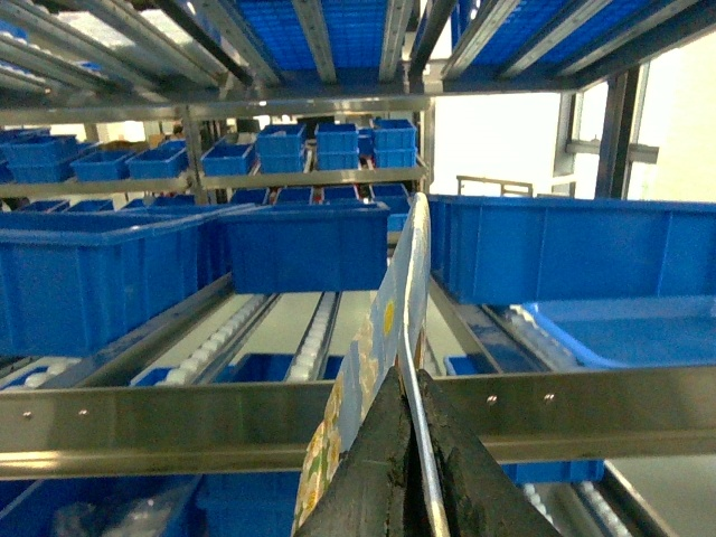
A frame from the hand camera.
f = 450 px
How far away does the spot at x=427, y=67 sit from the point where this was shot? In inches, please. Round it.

About 44in

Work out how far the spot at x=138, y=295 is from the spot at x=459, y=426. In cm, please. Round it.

About 63cm

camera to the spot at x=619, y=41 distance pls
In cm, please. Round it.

About 90cm

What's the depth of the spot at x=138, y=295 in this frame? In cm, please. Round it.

About 61cm

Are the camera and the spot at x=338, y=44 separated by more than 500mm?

Yep

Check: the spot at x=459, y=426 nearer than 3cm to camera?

Nope

